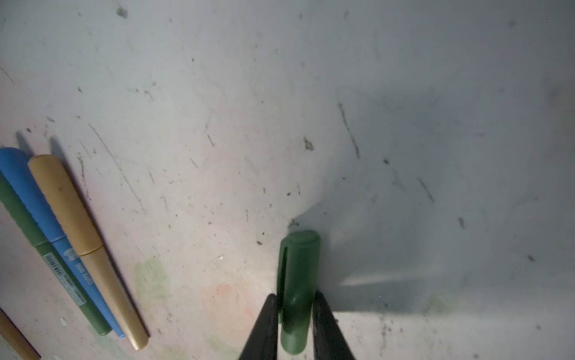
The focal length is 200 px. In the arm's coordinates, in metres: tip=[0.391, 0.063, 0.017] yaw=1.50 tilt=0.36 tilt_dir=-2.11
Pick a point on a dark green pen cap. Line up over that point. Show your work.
Dark green pen cap: at (300, 244)
Going straight down, the gripper lands at: (291, 302)
Gap right in the image ≈ 0.005 m
Gap up in the image ≈ 0.033 m
Image right, in the arm's axes = (cos(yaw), sin(yaw)) = (cos(1.50), sin(1.50)) = (0.071, 0.997)
Image up, in the arm's axes = (-sin(yaw), cos(yaw)) = (-0.997, 0.071)
Move = gap right × image right + gap up × image up = 0.005 × (0.071, 0.997) + 0.033 × (-0.997, 0.071) = (-0.033, 0.007) m
Target = tip + move = (0.391, 0.063) + (-0.033, 0.007) = (0.358, 0.070) m
Length of the move = √((-0.033)² + 0.007²) = 0.034 m
Lined up before moving (within 0.02 m)? 0.034 ≥ 0.02, so no
